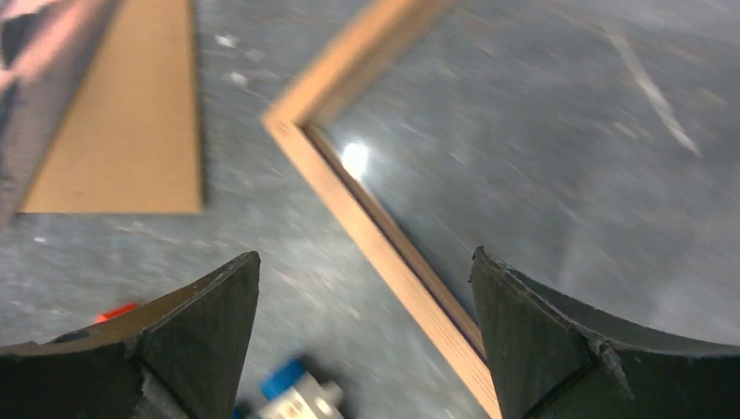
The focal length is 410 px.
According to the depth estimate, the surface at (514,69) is 20.0 cm from the camera.
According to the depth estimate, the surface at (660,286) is 18.9 cm from the camera.
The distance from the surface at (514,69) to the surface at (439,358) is 15.9 cm.
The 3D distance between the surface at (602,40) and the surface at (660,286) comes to 11.8 cm.
